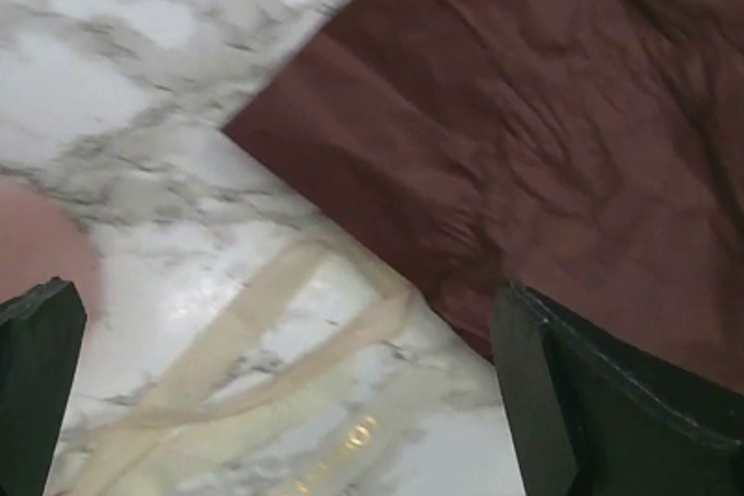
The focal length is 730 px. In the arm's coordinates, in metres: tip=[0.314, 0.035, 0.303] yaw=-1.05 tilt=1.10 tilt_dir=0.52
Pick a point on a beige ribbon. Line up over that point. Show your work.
Beige ribbon: at (140, 457)
Going straight down, the gripper lands at: (309, 354)
Error right in the picture ≈ -0.096 m
Error up in the picture ≈ -0.058 m
Picture right, in the arm's axes = (cos(yaw), sin(yaw)) = (cos(-1.05), sin(-1.05)) = (0.498, -0.867)
Picture up, in the arm's axes = (-sin(yaw), cos(yaw)) = (0.867, 0.498)
Move = error right × picture right + error up × picture up = -0.096 × (0.498, -0.867) + (-0.058) × (0.867, 0.498) = (-0.098, 0.054) m
Target = tip + move = (0.314, 0.035) + (-0.098, 0.054) = (0.216, 0.089) m
Length of the move = √((-0.098)² + 0.054²) = 0.112 m
Already lined up (within 0.02 m)? 0.112 ≥ 0.02, so no
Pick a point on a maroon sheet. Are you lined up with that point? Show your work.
Maroon sheet: at (561, 104)
Going straight down, the gripper lands at: (309, 354)
Error right in the picture ≈ 0.154 m
Error up in the picture ≈ 0.148 m
Picture right, in the arm's axes = (cos(yaw), sin(yaw)) = (cos(-1.05), sin(-1.05)) = (0.498, -0.867)
Picture up, in the arm's axes = (-sin(yaw), cos(yaw)) = (0.867, 0.498)
Move = error right × picture right + error up × picture up = 0.154 × (0.498, -0.867) + 0.148 × (0.867, 0.498) = (0.205, -0.060) m
Target = tip + move = (0.314, 0.035) + (0.205, -0.060) = (0.519, -0.025) m
Length of the move = √(0.205² + (-0.060)²) = 0.214 m
Lined up (within 0.02 m)? 0.214 ≥ 0.02, so no
